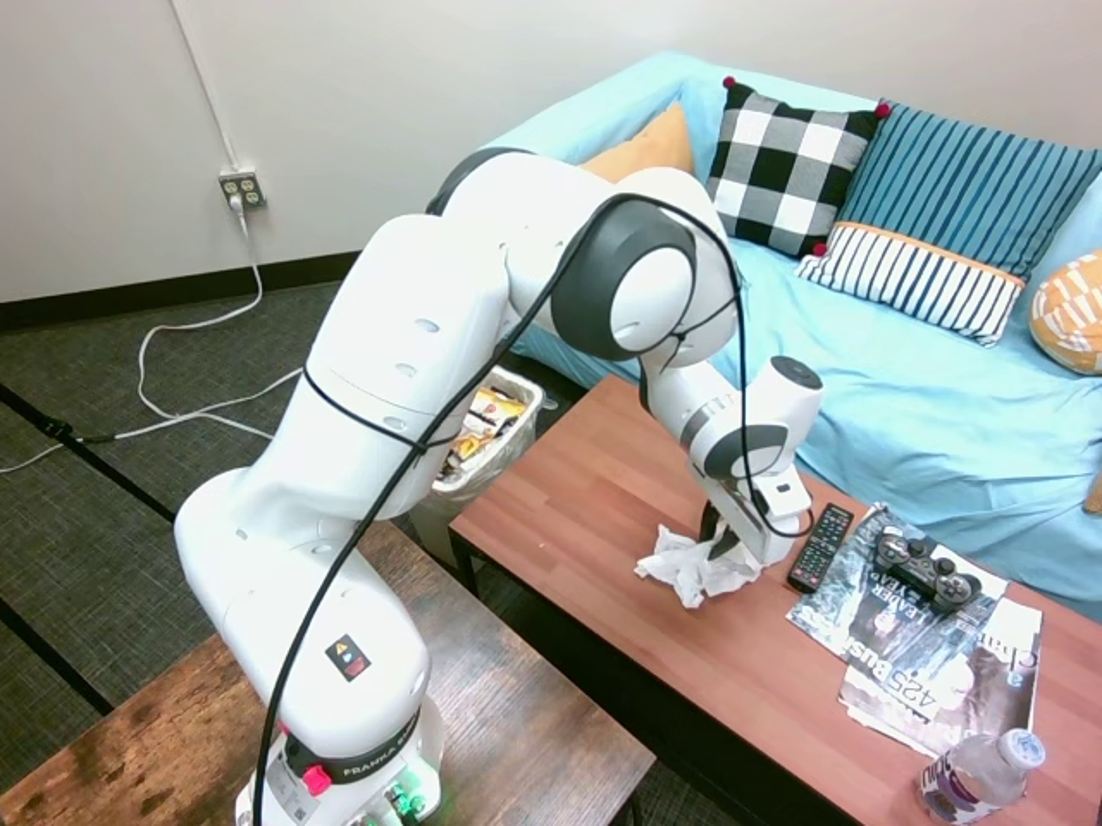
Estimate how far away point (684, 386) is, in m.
0.794
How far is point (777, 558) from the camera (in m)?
0.869
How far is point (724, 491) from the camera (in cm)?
92.7
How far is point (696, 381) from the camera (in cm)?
79.3
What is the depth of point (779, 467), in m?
0.837
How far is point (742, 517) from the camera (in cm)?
89.7
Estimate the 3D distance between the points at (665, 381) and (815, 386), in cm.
16.9
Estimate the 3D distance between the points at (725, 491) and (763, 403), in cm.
20.3
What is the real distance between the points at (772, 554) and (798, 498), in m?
0.082
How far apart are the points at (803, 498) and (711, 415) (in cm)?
18.9
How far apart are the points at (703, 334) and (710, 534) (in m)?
0.512
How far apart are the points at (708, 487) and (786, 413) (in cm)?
22.1
